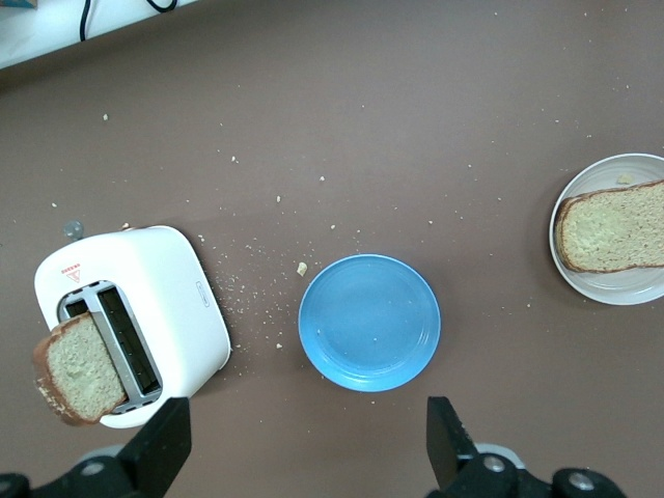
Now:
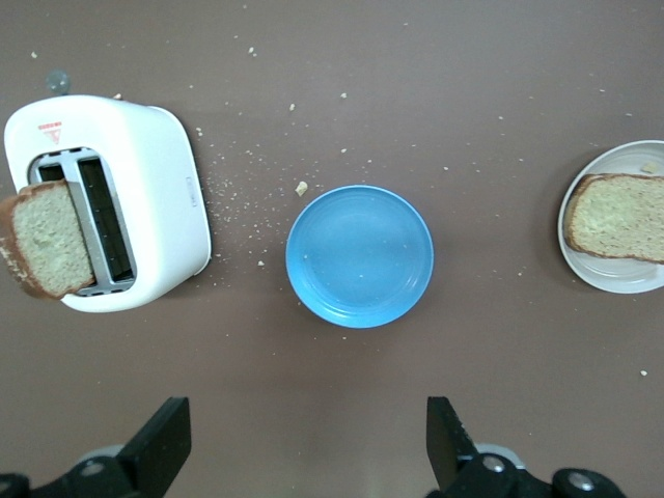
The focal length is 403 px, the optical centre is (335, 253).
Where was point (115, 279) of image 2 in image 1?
[145, 392]
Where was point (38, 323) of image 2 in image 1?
[85, 443]
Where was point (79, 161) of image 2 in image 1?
[98, 292]
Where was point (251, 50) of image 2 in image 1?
[233, 158]
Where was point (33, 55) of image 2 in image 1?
[53, 205]
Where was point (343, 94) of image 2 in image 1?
[322, 178]
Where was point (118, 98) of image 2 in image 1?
[126, 226]
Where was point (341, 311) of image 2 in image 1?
[364, 377]
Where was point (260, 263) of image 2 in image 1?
[278, 345]
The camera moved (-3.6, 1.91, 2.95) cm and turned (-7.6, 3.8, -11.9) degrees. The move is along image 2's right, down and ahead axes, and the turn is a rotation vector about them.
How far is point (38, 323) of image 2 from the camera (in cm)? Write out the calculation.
Match in image 1: (85, 443)
Lens distortion: small
Without the rotation = (85, 443) rotated by (7.6, -3.8, 11.9) degrees = (30, 331)
Disparity in x = 30 - 38 = -8 px, too small to triangulate
Depth ≈ 61.5 cm
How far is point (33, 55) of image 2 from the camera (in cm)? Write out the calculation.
Match in image 1: (53, 205)
Lens distortion: small
Without the rotation = (53, 205) rotated by (7.6, -3.8, 11.9) degrees = (24, 80)
Disparity in y = 80 - 55 = 25 px
Pixels from centre = 80 - 253 = -173 px
Depth = (focal length · move down - pixels from centre · move ahead) / disparity = (403 · 1.91 - (-173) · 2.95) / 25 = (769.73 - (-510.35)) / 25 = 1280.08 / 25 = 51.2 cm
